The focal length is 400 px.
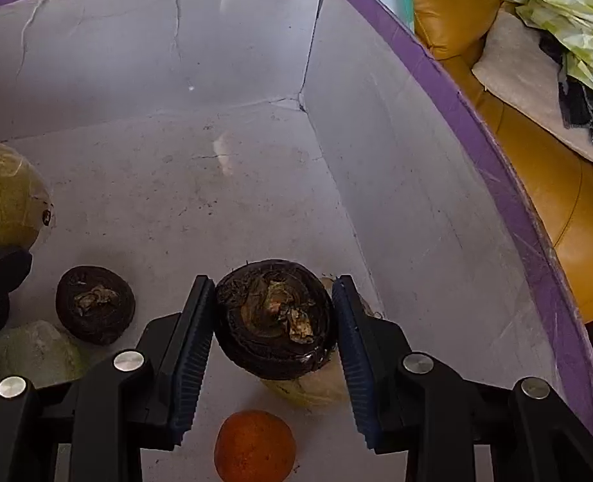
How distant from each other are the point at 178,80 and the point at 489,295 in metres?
0.22

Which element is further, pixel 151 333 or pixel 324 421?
pixel 324 421

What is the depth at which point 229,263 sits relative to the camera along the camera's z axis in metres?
0.22

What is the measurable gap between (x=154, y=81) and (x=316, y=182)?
0.416 feet

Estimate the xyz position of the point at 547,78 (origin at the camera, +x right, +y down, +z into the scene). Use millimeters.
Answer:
(564, -336, 695)

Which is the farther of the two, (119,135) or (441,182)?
(119,135)

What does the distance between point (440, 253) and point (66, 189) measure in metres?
0.22

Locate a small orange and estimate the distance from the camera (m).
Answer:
(255,450), 0.143 m

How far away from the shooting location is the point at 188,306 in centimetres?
10.3

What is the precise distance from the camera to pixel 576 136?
650 mm

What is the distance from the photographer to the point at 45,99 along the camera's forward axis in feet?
0.69

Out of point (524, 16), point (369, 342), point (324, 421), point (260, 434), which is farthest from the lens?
point (524, 16)

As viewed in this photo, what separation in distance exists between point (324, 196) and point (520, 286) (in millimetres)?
146

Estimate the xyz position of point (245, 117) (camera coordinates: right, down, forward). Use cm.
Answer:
(-3.6, -8.5, 26.5)

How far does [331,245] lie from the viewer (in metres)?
0.23

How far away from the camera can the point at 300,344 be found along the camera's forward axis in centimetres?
10.7

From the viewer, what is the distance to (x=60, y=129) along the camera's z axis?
0.767ft

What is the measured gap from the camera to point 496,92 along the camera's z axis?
0.70m
